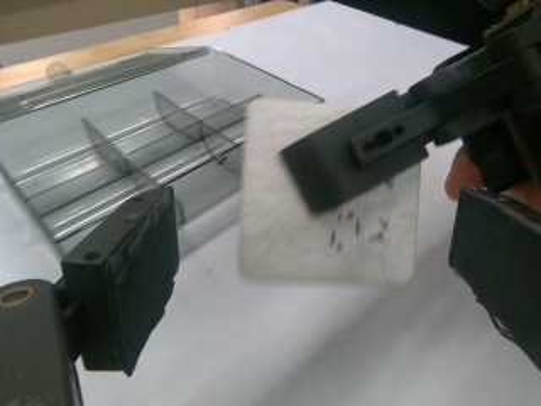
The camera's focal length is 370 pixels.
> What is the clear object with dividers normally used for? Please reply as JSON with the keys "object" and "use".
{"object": "clear divided box", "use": "storing and sorting small items in separate sections"}
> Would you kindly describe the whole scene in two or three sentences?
A pale, square card with rounded corners and some small dark marks is seen in front of a black gripper-like device on the right, with a person's fingers partly visible behind it. A clear box with dividers sits on a white surface to the left. More black gripper parts appear at the lower left and right edges of the view.
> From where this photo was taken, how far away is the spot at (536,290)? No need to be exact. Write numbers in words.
Seven centimetres
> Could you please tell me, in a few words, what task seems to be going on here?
Handling a card near a clear box
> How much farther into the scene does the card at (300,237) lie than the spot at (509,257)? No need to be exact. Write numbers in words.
Three centimetres
